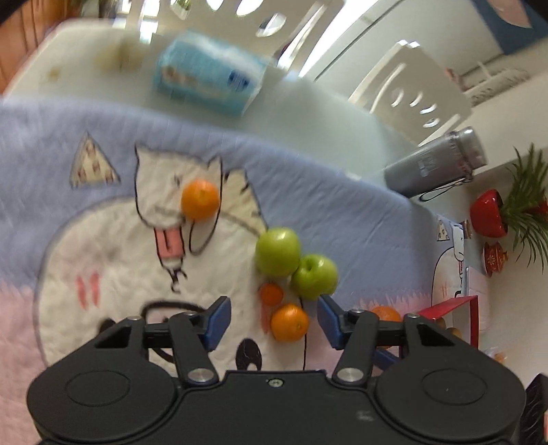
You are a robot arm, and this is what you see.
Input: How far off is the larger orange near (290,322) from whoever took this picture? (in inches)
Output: 9.4 in
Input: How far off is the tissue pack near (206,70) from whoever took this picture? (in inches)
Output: 9.8 in
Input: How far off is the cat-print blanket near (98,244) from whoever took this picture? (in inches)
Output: 7.4 in
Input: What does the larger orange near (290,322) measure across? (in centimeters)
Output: 3.8 cm
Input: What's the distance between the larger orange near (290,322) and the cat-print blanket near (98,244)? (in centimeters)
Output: 19.5 cm
